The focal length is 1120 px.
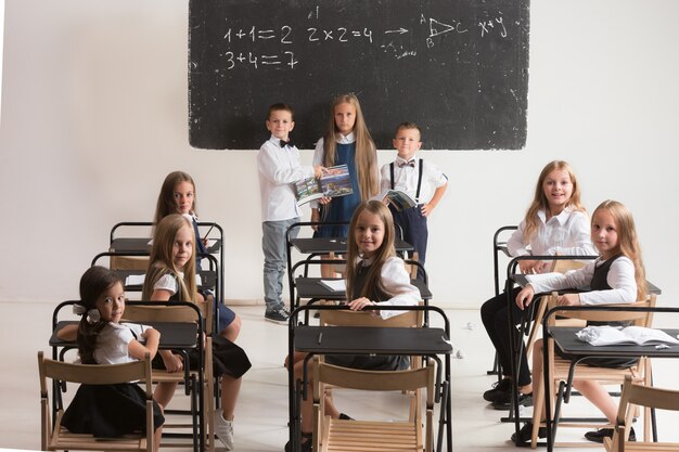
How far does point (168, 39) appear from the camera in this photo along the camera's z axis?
7.57 m

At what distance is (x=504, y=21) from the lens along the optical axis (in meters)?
7.46

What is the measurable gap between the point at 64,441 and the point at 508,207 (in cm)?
447

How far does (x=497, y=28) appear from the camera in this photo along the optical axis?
7.46 m

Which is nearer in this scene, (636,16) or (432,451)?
(432,451)

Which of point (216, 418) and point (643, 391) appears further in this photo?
point (216, 418)

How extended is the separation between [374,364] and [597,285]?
1.09m

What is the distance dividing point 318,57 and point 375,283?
9.85 ft

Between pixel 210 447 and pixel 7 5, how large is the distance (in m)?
4.11

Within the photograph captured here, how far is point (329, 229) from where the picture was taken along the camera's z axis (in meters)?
7.27

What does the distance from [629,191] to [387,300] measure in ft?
11.4

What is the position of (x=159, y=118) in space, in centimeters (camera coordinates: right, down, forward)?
(-122, -73, 762)

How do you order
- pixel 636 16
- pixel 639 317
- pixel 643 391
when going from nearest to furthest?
pixel 643 391 → pixel 639 317 → pixel 636 16

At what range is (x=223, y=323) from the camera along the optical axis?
17.7 ft

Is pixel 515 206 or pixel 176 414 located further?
pixel 515 206

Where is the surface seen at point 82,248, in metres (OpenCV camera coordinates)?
(-1.79, 0.16, 7.79)

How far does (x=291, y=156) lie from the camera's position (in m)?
7.32

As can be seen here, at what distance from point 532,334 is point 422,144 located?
8.69ft

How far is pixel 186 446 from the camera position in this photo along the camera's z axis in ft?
16.0

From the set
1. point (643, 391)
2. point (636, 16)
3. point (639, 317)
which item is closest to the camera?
point (643, 391)

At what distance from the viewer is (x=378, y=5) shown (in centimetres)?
745

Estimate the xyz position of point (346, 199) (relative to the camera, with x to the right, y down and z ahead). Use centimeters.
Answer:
(5, -17, 732)

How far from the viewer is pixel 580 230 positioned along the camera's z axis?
5.73m
